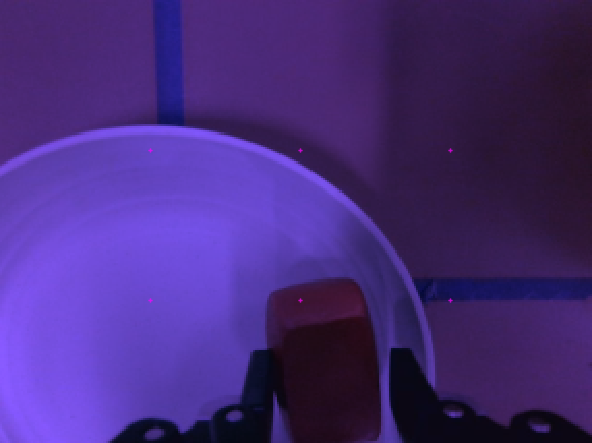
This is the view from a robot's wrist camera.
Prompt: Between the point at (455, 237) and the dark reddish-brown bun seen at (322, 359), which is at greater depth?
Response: the point at (455, 237)

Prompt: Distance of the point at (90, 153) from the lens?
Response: 145 mm

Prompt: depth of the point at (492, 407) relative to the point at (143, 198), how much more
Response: 34 mm

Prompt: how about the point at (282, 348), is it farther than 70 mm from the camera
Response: yep

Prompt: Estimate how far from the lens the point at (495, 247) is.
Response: 181 mm

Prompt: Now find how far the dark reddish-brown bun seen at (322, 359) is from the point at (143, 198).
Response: 89 mm

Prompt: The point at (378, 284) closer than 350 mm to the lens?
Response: yep

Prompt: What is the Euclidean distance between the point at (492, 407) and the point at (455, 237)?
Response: 83 mm

